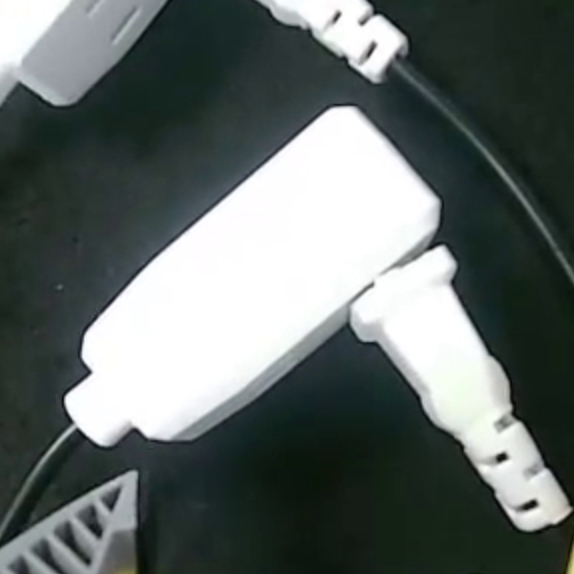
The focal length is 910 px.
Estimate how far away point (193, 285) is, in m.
0.117
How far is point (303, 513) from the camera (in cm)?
13.7
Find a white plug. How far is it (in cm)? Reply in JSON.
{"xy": [465, 393], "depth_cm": 11.8}
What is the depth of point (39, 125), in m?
0.156
